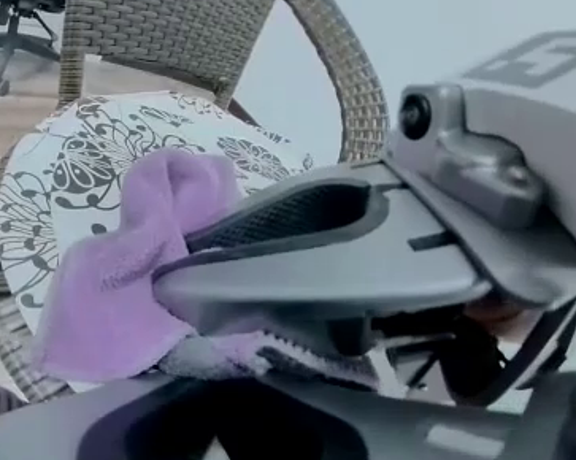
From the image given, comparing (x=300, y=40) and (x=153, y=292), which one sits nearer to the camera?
(x=153, y=292)

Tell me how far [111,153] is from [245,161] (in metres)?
0.159

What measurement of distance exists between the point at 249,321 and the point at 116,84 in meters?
1.469

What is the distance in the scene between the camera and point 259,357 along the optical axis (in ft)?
0.274

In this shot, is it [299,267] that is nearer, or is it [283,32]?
[299,267]

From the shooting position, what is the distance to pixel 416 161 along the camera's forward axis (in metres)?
0.115

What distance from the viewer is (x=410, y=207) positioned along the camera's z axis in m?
0.102

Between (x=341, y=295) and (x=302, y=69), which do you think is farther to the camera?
(x=302, y=69)

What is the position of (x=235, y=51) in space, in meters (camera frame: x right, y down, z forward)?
(-0.059, -0.256, 0.298)

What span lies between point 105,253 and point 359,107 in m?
0.417

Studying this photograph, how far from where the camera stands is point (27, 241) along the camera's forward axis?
6.2 cm

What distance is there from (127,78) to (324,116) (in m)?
1.161

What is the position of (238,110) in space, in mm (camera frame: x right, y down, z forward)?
(-324, -893, 1671)

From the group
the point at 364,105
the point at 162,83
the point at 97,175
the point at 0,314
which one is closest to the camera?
the point at 0,314

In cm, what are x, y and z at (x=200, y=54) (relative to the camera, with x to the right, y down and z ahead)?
(-10.0, -23.5, 26.6)

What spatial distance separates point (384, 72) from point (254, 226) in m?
1.369

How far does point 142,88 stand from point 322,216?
1.522 meters

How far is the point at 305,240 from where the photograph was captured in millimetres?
97

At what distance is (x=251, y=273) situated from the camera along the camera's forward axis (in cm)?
8.8

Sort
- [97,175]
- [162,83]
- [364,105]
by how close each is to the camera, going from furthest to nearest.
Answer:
[162,83]
[364,105]
[97,175]

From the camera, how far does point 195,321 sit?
0.289 ft

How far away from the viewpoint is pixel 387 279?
75mm

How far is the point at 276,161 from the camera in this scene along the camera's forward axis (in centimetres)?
33.3
